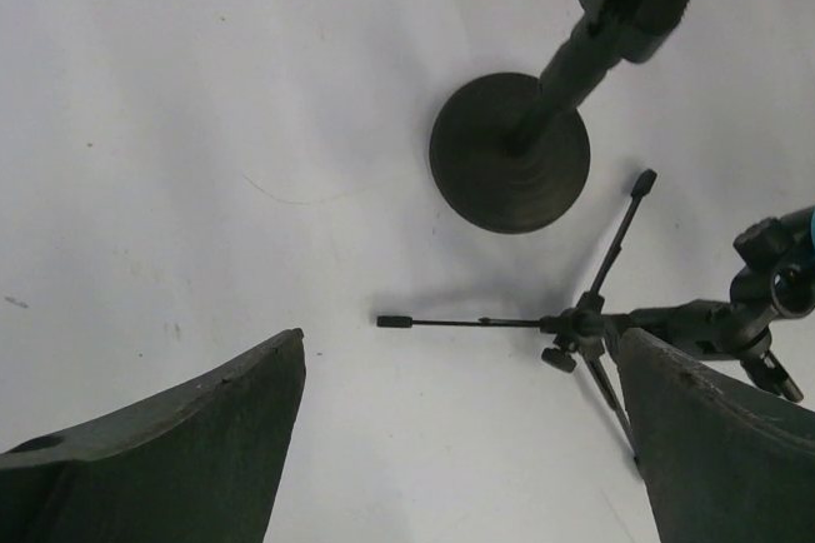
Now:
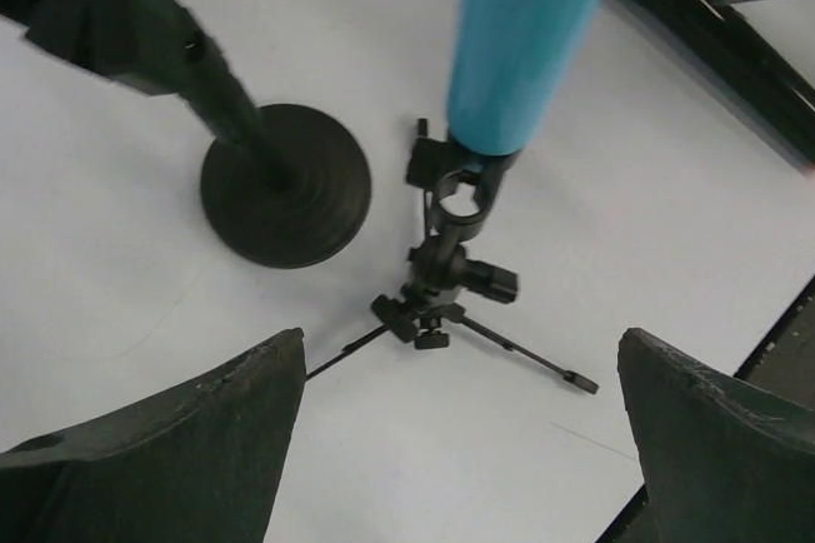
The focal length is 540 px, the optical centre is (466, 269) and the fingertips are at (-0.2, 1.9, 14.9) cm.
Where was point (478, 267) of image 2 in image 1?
[767, 357]
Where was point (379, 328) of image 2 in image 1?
[519, 321]
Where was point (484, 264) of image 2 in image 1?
[772, 357]
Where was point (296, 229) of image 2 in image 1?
[501, 195]
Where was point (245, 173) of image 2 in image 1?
[489, 124]
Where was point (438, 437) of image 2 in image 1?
[503, 440]
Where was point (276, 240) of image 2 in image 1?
[479, 194]
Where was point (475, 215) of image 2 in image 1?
[790, 314]
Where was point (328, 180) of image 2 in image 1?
[551, 173]
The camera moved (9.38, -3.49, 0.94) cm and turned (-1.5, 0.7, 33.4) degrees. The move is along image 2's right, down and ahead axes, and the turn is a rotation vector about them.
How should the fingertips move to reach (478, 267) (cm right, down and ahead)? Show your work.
In image 1: (767, 357)
Lens distortion: small
With the camera's turn undone = (767, 357) rotated by (1.5, -0.7, -33.4) degrees = (754, 166)
Parallax in x = 754 − 478 = 276 px
Pixels from centre = 754 − 466 = 288 px
Depth = (focal length × move right − pixels from centre × move ahead) / parallax = (540 × 9.38 − 288 × 0.94) / 276 = (5065.2 − 270.72) / 276 = 4794.48 / 276 = 17.4 cm
Right of the camera = (x − centre x) × depth / focal length = (478 − 466) × 17.4 / 540 = 0.4 cm
Down from the camera = (y − centre y) × depth / focal length = (267 − 269) × 17.4 / 540 = -0.1 cm
Offset = (right, down, depth) − fingertips = (0.4, -0.1, 17.4) − (-0.2, 1.9, 14.9) = (0.6, -2.0, 2.5) cm
Is that point where the fingertips would close? no
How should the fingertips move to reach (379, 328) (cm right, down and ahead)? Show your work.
In image 1: (519, 321)
Lens distortion: small
With the camera's turn undone = (519, 321) rotated by (1.5, -0.7, -33.4) degrees = (528, 272)
Parallax in x = 528 − 379 = 149 px
Pixels from centre = 528 − 466 = 62 px
Depth = (focal length × move right − pixels from centre × move ahead) / parallax = (540 × 9.38 − 62 × 0.94) / 149 = (5065.2 − 58.28) / 149 = 5006.92 / 149 = 33.6 cm
Right of the camera = (x − centre x) × depth / focal length = (379 − 466) × 33.6 / 540 = -5.4 cm
Down from the camera = (y − centre y) × depth / focal length = (328 − 269) × 33.6 / 540 = 3.7 cm
Offset = (right, down, depth) − fingertips = (-5.4, 3.7, 33.6) − (-0.2, 1.9, 14.9) = (-5.2, 1.8, 18.7) cm
Is that point where the fingertips would close? no
